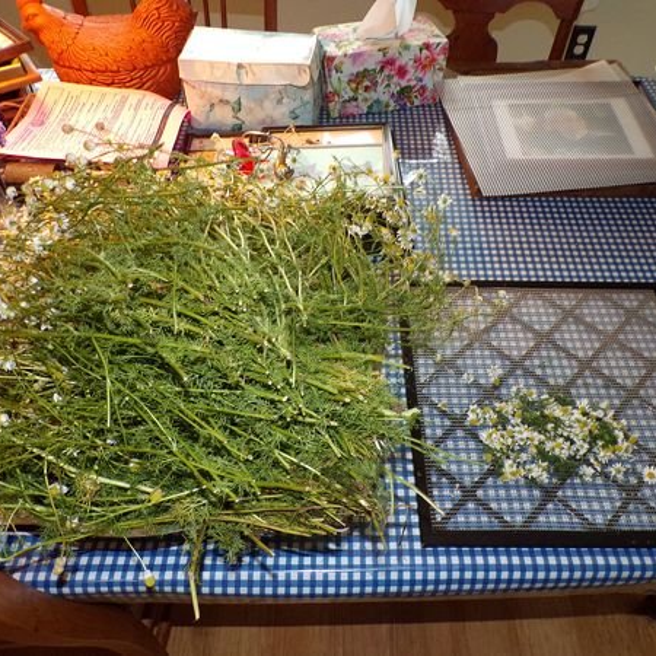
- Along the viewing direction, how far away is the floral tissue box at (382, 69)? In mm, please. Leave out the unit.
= 1137
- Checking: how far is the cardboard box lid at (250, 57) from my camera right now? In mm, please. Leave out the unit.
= 1053
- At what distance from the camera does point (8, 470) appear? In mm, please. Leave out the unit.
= 731
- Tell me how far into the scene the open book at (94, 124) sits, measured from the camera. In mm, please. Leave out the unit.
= 1092
